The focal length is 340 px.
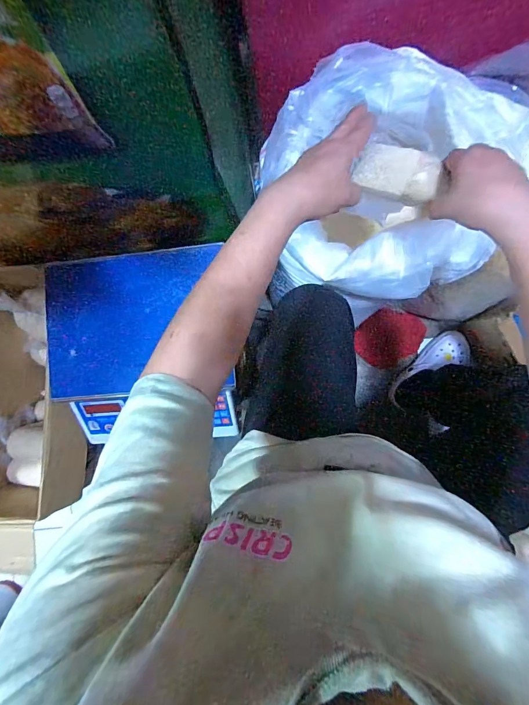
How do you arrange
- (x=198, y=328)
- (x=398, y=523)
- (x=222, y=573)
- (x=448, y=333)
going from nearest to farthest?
1. (x=222, y=573)
2. (x=398, y=523)
3. (x=198, y=328)
4. (x=448, y=333)

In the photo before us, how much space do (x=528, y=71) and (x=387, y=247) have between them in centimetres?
36.8

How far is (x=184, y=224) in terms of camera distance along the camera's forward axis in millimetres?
580

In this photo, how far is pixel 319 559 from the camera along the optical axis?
0.215 m

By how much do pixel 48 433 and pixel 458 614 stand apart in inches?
23.72

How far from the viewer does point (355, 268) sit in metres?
0.507

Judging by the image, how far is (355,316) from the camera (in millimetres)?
772

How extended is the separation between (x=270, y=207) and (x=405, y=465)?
34.1cm

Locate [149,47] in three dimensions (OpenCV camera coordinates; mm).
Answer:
(-144, -384, 427)

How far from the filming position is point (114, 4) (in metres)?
0.380

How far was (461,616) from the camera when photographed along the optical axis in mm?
192

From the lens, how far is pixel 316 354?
57.7 centimetres

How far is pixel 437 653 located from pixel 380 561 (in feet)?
0.160

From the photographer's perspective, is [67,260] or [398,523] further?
[67,260]

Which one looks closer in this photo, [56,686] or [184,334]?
[56,686]

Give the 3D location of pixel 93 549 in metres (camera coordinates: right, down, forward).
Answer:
(-0.095, 0.110, 0.188)

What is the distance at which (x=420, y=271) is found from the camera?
489 mm

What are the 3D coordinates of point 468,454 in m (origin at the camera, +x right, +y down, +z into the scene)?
(0.422, 0.211, 0.700)

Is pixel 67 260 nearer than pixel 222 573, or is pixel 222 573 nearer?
pixel 222 573

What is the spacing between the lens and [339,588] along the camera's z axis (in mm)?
206

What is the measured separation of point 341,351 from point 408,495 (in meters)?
0.339

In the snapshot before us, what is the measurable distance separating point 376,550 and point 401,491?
0.049 metres

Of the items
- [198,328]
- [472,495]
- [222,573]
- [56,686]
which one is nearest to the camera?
[56,686]
